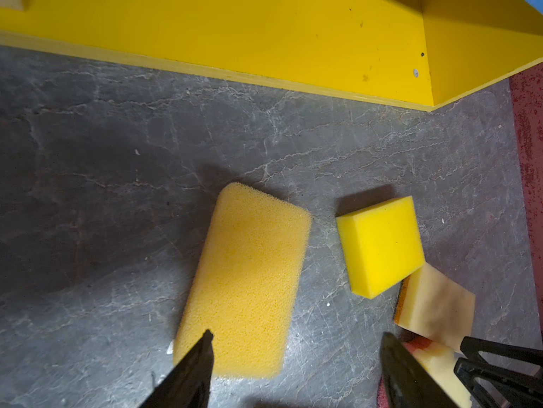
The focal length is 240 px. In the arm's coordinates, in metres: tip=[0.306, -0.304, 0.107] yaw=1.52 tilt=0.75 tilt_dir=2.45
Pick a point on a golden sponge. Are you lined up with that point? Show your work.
Golden sponge: pixel (247, 280)
Going straight down, the gripper lands at: (241, 306)
Gap right in the image: about 0.003 m
Gap up in the image: about 0.015 m
Image right, in the arm's axes = (cos(yaw), sin(yaw)) = (cos(1.52), sin(1.52)) = (0.051, 0.999)
Image up, in the arm's axes = (-sin(yaw), cos(yaw)) = (-0.999, 0.051)
Move = gap right * image right + gap up * image up = 0.003 * (0.051, 0.999) + 0.015 * (-0.999, 0.051) = (-0.015, 0.004) m
New position = tip + move = (0.306, -0.304) + (-0.015, 0.004) = (0.291, -0.300) m
Distance to move = sqrt((-0.015)^2 + 0.004^2) = 0.016 m
Lined up (within 0.02 m)? 0.016 < 0.02, so yes
